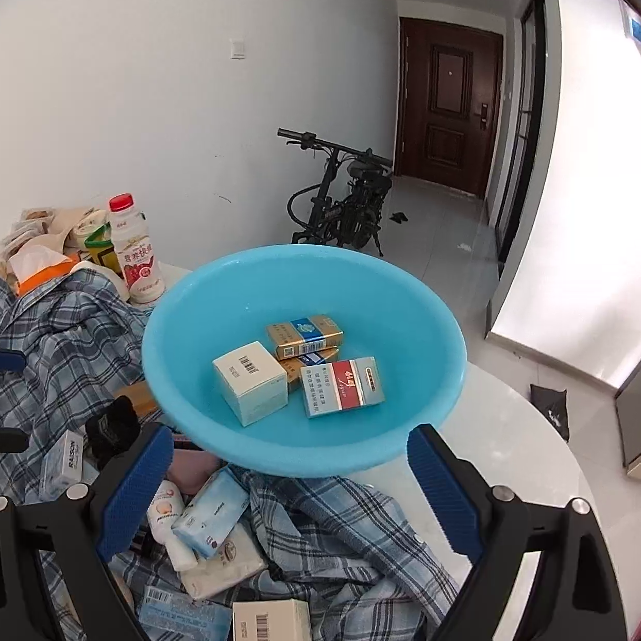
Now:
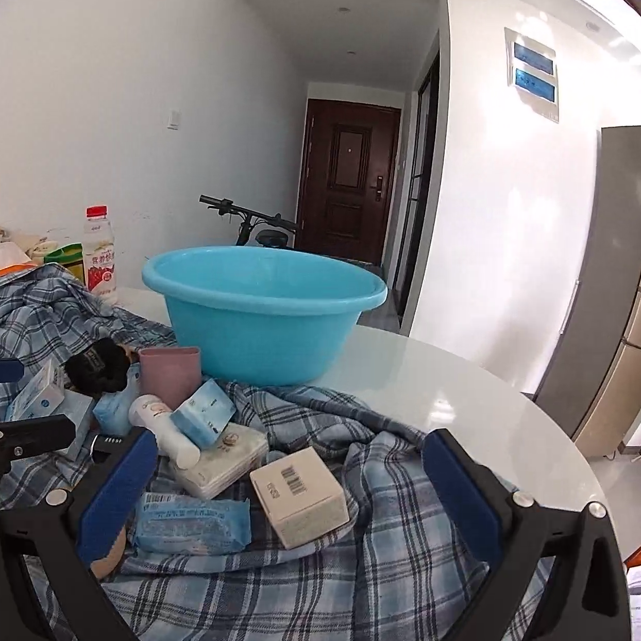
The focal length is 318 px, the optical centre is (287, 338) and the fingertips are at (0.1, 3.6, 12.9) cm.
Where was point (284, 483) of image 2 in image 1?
[254, 628]
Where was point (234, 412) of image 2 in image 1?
[246, 508]
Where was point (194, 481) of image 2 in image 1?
[188, 589]
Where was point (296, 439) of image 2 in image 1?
[291, 571]
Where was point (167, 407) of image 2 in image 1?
[174, 506]
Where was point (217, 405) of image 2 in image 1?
[223, 510]
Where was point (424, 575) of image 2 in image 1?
out of view
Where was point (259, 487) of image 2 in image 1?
[235, 621]
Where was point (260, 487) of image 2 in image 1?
[235, 621]
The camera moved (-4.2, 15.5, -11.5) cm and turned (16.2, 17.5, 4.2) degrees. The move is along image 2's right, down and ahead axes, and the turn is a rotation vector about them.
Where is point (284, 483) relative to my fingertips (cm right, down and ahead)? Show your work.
In image 1: (254, 628)
Lens distortion: too large to triangulate
Depth by eye ≈ 19.8 cm
Right of the camera ≈ -0.2 cm
Down from the camera ≈ 9.8 cm
Offset = (right, down, depth) − fingertips = (-0.2, 9.8, 19.8) − (0.1, 3.6, 12.9) = (-0.3, 6.2, 6.9) cm
Between the fingers? no
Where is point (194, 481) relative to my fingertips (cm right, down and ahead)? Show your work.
In image 1: (188, 589)
Lens distortion: too large to triangulate
Depth by eye ≈ 21.3 cm
Right of the camera ≈ -6.9 cm
Down from the camera ≈ 10.6 cm
Offset = (right, down, depth) − fingertips = (-6.9, 10.6, 21.3) − (0.1, 3.6, 12.9) = (-7.0, 7.0, 8.4) cm
Between the fingers? no
